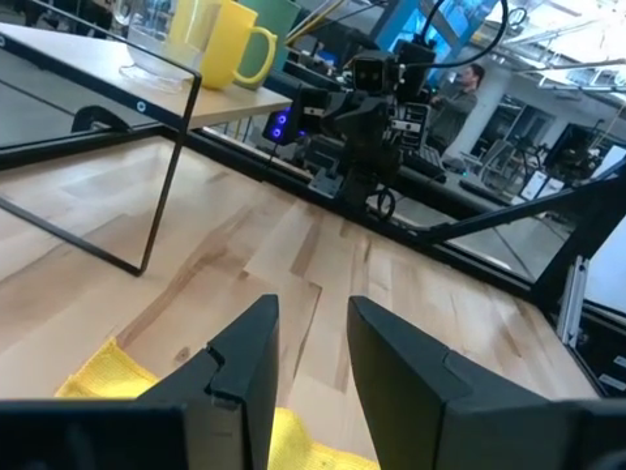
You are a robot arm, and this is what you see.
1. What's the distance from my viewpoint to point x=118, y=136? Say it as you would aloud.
Sixty-one centimetres.
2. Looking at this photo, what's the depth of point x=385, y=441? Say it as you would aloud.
Eight centimetres.
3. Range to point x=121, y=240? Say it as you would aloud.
Forty centimetres.
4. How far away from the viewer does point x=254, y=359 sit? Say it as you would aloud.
Seven centimetres.
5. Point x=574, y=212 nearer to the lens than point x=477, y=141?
Yes.
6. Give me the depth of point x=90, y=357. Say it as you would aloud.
Twenty-five centimetres.
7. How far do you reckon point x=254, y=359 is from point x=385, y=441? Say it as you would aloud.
Three centimetres.
